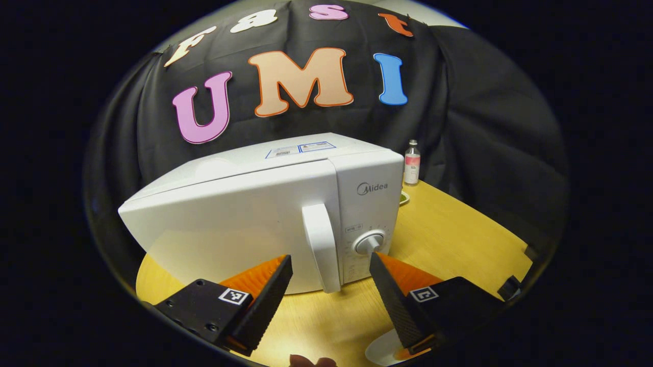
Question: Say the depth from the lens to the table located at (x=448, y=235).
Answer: around 303 mm

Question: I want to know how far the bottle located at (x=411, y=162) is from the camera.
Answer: around 514 mm

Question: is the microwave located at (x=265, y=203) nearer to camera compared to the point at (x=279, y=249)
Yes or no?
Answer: yes

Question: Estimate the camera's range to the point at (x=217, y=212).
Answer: around 124 mm

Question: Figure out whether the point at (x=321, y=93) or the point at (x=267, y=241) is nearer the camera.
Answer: the point at (x=267, y=241)

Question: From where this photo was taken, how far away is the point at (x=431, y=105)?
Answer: around 552 mm

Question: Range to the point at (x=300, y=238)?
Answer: around 153 mm

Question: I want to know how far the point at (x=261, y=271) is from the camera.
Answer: around 100 mm

